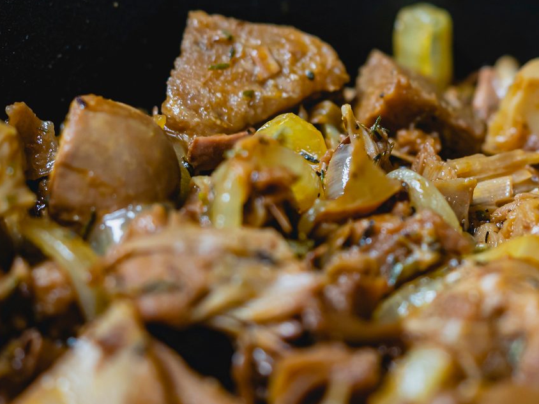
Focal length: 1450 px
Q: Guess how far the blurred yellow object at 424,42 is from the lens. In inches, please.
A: about 7.1 inches
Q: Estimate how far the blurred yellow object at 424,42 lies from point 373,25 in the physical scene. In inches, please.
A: about 0.3 inches
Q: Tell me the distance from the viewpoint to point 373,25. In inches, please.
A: about 7.2 inches
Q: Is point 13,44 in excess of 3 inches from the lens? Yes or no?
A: yes
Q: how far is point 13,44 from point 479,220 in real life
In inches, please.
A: about 2.1 inches
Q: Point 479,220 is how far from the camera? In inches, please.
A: about 6.2 inches
